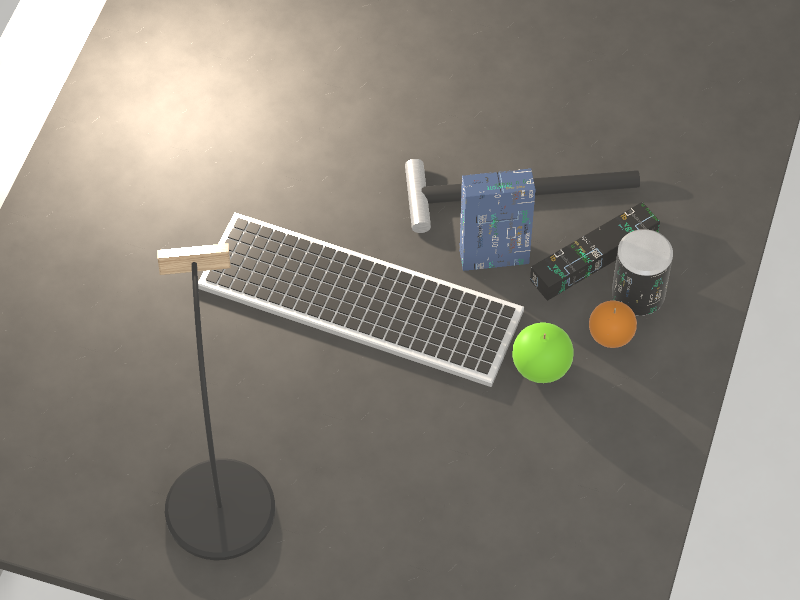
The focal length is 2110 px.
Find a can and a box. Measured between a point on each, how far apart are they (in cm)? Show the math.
Can: pixel (642, 271), depth ≈ 280.6 cm
Box: pixel (589, 252), depth ≈ 290.9 cm
Offset across the image ≈ 6.7 cm
Depth offset = 290.9 - 280.6 = 10.3 cm
Total distance = √(offset across the image² + depth offset²) = √(6.7² + 10.3²) = 12.3 cm
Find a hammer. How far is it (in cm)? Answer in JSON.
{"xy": [543, 187], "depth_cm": 298.6}
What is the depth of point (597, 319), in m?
2.834
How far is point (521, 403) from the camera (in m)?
2.825
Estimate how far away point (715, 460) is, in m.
3.529
